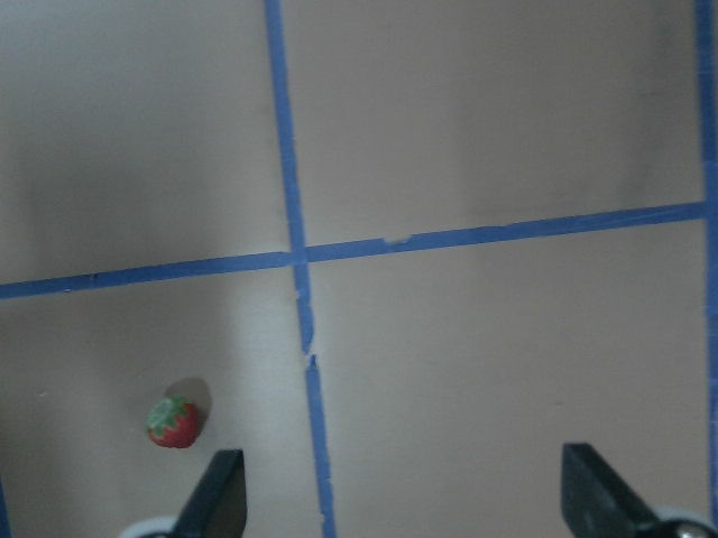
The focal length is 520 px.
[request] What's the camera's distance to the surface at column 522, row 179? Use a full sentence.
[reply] The surface at column 522, row 179 appears at a camera distance of 30.9 cm.
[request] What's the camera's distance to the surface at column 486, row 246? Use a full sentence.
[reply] The surface at column 486, row 246 appears at a camera distance of 31.5 cm.
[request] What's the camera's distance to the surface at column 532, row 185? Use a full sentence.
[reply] The surface at column 532, row 185 appears at a camera distance of 30.9 cm.
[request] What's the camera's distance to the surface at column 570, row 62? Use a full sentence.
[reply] The surface at column 570, row 62 appears at a camera distance of 29.9 cm.
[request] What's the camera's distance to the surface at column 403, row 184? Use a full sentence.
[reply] The surface at column 403, row 184 appears at a camera distance of 31.6 cm.
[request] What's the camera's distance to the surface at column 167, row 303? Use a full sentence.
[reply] The surface at column 167, row 303 appears at a camera distance of 34.0 cm.
